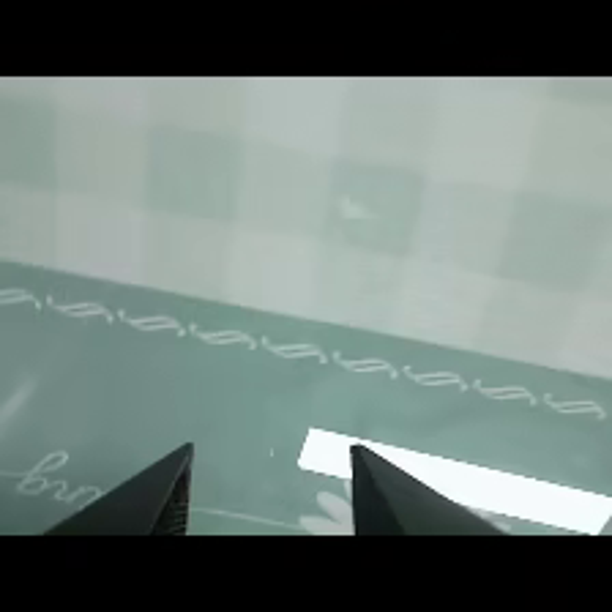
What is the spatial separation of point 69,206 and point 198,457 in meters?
0.15

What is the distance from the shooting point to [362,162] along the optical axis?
10.51 inches

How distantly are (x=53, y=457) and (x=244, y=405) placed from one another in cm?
11.3

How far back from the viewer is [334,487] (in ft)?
1.15

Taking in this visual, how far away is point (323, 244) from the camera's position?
0.932 ft

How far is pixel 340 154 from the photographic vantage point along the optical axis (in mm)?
266

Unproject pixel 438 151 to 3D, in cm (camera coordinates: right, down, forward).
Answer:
(7.3, -8.0, 26.4)

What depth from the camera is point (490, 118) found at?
0.844ft

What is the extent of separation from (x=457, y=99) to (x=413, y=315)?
0.10m

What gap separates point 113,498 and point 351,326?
0.584 ft

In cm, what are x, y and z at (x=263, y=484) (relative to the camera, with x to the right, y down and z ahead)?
(-0.1, 8.1, 35.0)

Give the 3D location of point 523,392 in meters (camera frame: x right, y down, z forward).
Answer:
(0.129, 0.026, 0.315)

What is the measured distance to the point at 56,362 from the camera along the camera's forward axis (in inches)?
12.61

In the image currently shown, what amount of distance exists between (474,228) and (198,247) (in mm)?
124

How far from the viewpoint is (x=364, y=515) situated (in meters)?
0.18

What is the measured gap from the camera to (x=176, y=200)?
27.9cm

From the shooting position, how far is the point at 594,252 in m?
0.28

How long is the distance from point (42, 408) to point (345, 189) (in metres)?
0.19
